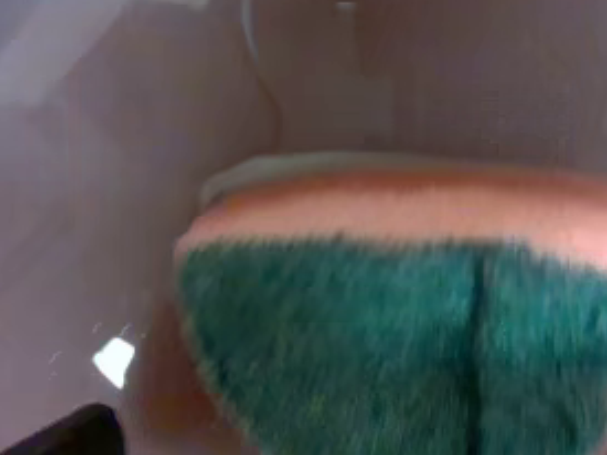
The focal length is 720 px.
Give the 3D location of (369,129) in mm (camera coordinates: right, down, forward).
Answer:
(8, -12, 89)

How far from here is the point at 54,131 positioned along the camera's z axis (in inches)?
3.89

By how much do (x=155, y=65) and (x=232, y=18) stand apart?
0.46 inches

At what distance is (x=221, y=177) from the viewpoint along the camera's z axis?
9.5cm

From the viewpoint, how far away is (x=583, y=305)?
0.219 ft

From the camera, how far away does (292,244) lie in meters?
0.075

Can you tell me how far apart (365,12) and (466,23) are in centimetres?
1.2

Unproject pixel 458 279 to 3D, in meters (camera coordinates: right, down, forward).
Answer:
(0.015, 0.005, 0.070)

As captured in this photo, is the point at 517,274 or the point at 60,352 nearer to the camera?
the point at 517,274

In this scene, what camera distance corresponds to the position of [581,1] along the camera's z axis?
8.0 centimetres

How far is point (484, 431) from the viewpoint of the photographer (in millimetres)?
71

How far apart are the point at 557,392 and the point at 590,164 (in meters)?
0.030

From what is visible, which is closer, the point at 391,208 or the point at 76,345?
the point at 391,208

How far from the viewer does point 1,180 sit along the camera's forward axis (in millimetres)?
102

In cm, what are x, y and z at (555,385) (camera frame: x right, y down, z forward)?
(2.5, 1.6, 6.8)

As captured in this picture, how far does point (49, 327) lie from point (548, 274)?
0.231 feet

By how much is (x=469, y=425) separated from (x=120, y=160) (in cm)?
5.6

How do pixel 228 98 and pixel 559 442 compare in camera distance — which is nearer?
pixel 559 442

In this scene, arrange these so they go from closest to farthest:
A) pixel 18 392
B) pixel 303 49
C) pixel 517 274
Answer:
pixel 517 274, pixel 303 49, pixel 18 392

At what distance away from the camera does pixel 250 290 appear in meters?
0.076

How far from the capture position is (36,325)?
0.107 m

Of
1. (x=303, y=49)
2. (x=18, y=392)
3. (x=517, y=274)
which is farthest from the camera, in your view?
(x=18, y=392)
